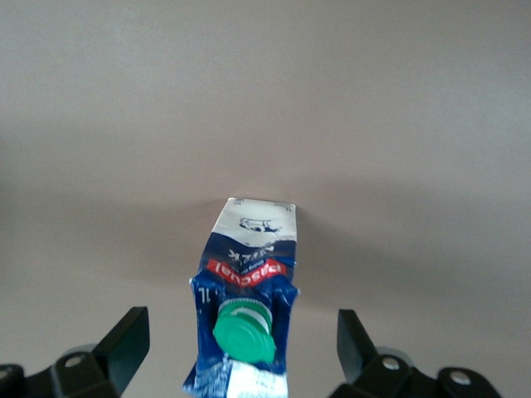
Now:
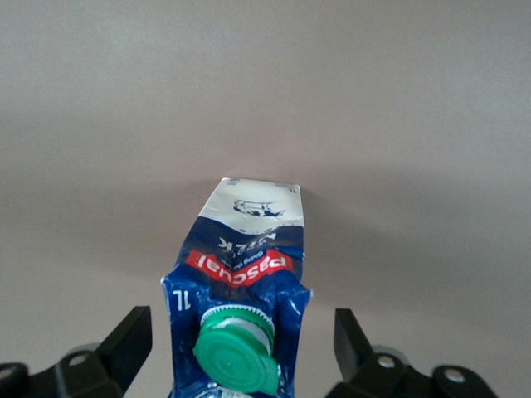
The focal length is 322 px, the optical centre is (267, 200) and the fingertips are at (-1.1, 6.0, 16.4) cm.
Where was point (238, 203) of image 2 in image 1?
[243, 221]
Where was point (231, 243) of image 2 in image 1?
[238, 254]
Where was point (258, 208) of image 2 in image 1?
[259, 225]
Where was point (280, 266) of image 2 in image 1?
[277, 271]
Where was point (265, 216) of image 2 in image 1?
[265, 232]
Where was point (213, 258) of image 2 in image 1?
[226, 265]
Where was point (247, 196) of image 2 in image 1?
[251, 214]
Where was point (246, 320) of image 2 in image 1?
[252, 309]
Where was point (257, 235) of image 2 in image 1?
[259, 247]
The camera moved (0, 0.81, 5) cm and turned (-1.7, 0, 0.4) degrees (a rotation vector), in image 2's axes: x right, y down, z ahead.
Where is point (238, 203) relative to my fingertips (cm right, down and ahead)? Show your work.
In image 1: (243, 221)
Lens distortion: small
With the camera's turn undone = (243, 221) rotated by (1.7, 0, -0.4) degrees = (243, 212)
Disparity in y = 212 - 203 = 9 px, too small to triangulate
Estimated depth ≈ 23.9 cm
Right of the camera = (x - centre x) * depth / focal length = (238 - 267) * 23.9 / 322 = -2.2 cm
Down from the camera = (y - centre y) * depth / focal length = (203 - 200) * 23.9 / 322 = 0.2 cm
From the fingertips = (right, down, depth) - fingertips = (-2.2, 0.2, 23.9) - (-1.1, 6.0, 16.4) = (-1.1, -5.8, 7.5) cm
Between the fingers? no
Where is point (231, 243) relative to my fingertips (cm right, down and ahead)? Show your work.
In image 1: (238, 254)
Lens distortion: small
With the camera's turn undone = (238, 254) rotated by (1.7, 0, -0.4) degrees = (238, 244)
Disparity in x = 238 - 231 = 7 px, too small to triangulate
Estimated depth ≈ 18.5 cm
Right of the camera = (x - centre x) * depth / focal length = (231 - 267) * 18.5 / 322 = -2.1 cm
Down from the camera = (y - centre y) * depth / focal length = (243 - 200) * 18.5 / 322 = 2.5 cm
From the fingertips = (right, down, depth) - fingertips = (-2.1, 2.5, 18.5) - (-1.1, 6.0, 16.4) = (-1.0, -3.5, 2.1) cm
Between the fingers? no
